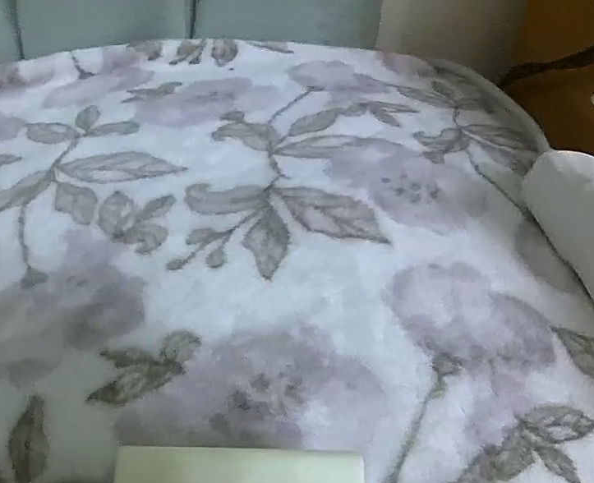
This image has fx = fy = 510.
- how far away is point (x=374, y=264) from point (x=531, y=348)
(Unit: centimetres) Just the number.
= 6.3
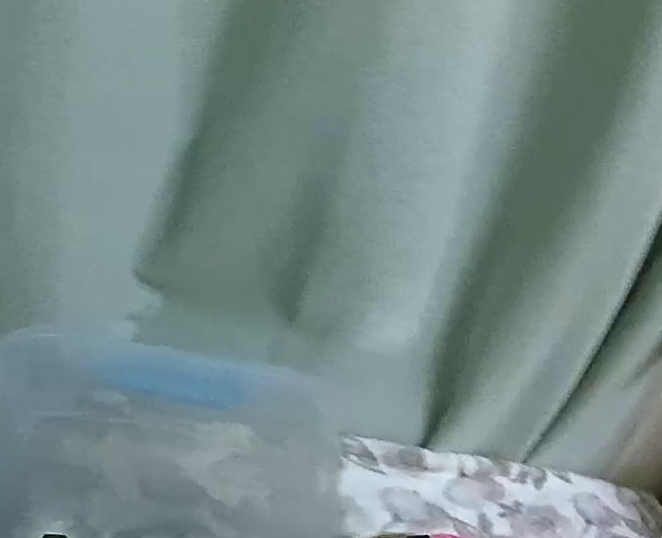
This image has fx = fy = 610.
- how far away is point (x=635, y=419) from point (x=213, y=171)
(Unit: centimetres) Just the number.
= 47.8
